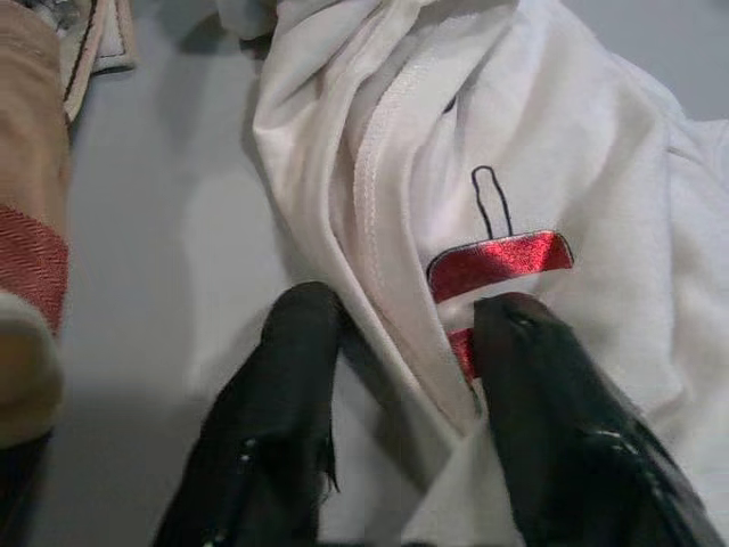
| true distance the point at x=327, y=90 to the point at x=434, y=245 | 6cm. |
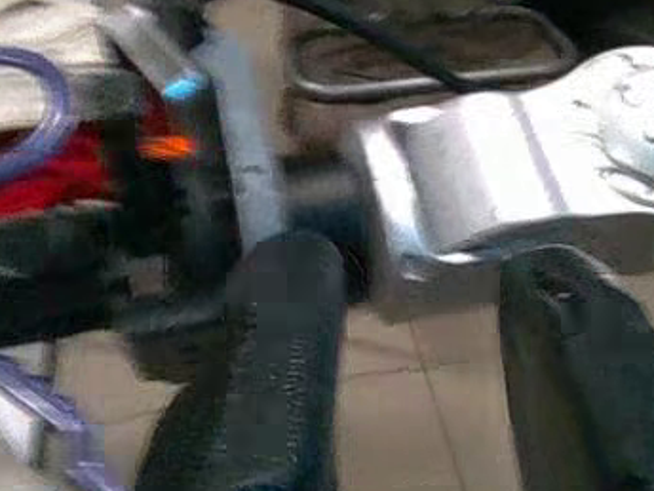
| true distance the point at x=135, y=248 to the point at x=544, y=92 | 12cm. |
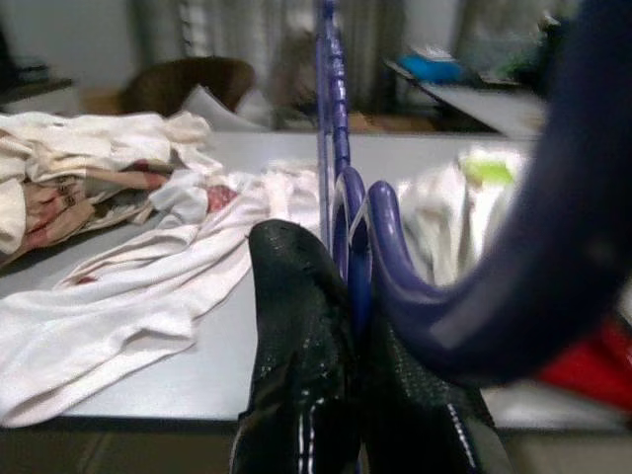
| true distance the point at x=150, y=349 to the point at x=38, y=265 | 20cm. |
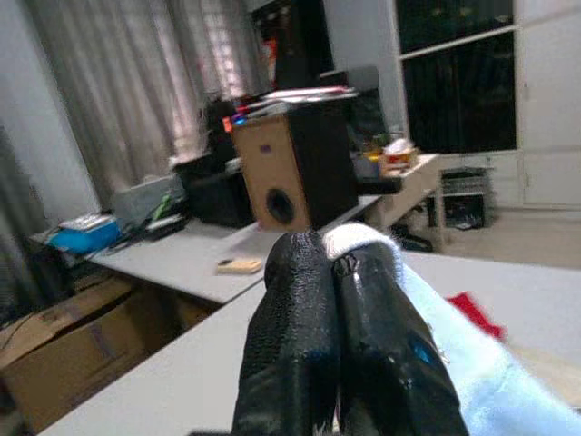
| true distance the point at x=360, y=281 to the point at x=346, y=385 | 2cm. |
